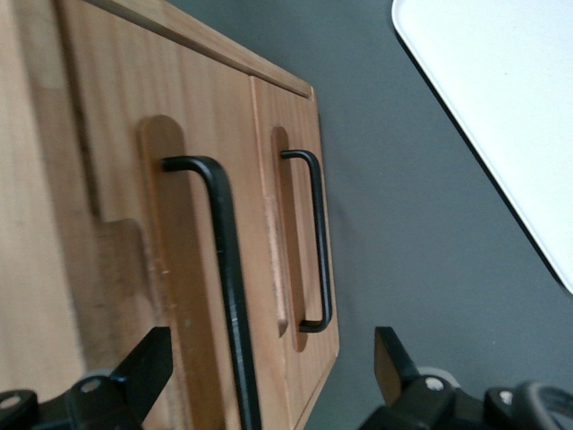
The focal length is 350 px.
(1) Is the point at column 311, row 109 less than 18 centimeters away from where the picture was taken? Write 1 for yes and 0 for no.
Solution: 0
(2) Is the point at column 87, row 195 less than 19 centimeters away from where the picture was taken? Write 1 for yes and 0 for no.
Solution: 1
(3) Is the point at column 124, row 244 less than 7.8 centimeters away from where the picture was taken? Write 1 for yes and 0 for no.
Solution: 0
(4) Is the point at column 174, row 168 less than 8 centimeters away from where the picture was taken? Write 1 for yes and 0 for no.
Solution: 0
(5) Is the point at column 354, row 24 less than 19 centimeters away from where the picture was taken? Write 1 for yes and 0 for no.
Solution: 0
